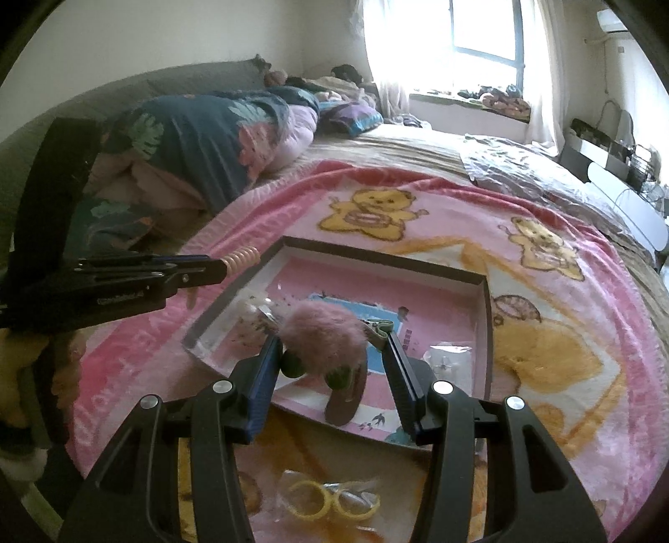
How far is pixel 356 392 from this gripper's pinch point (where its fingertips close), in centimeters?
11.3

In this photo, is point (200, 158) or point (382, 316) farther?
point (200, 158)

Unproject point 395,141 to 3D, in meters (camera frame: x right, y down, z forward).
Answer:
(0.291, -0.609, 1.035)

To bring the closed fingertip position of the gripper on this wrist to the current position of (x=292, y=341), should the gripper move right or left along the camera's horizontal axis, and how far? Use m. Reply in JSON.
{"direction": "left", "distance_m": 0.018}

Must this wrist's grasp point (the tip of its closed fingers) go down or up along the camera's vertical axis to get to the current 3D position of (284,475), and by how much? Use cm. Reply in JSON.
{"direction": "down", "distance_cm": 12.6}

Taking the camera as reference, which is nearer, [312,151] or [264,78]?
[312,151]

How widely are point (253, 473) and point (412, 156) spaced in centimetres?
97.5

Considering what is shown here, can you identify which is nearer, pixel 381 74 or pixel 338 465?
pixel 338 465

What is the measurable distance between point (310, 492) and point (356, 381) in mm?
110

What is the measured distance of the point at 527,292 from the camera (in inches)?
12.13

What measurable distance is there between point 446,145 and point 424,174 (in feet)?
1.96

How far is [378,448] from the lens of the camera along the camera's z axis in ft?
0.59

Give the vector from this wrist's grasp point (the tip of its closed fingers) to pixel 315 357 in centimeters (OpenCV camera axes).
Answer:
(-0.8, -0.3, -2.8)

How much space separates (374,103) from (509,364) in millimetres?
2348

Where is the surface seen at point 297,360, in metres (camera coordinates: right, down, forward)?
(-0.015, 0.036, 0.104)

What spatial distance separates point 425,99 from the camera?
6.751 feet

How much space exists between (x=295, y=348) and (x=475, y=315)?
0.26m

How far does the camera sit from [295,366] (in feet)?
0.35

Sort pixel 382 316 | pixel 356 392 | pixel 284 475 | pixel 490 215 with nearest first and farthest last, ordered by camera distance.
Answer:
pixel 284 475
pixel 356 392
pixel 382 316
pixel 490 215

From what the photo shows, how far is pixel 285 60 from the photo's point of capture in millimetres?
1851

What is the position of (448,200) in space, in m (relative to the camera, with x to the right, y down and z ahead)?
(0.267, -0.169, 0.529)

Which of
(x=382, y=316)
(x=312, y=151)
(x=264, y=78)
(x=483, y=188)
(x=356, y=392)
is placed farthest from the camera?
(x=264, y=78)

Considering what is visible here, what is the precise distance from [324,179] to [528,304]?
51.6 cm

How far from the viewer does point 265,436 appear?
0.19 metres

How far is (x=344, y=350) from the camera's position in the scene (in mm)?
103

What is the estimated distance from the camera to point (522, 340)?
0.25 m

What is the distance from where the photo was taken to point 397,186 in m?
0.59
